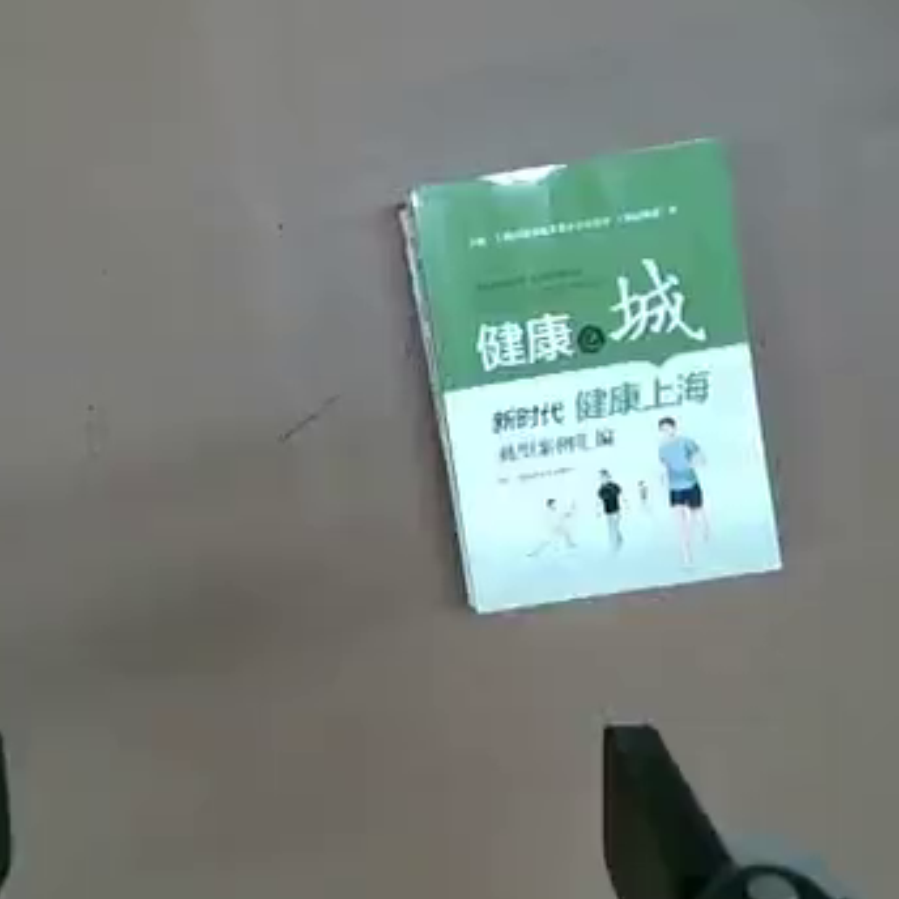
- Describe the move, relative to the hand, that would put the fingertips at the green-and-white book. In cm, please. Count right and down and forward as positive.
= [+12.8, -1.2, +40.7]
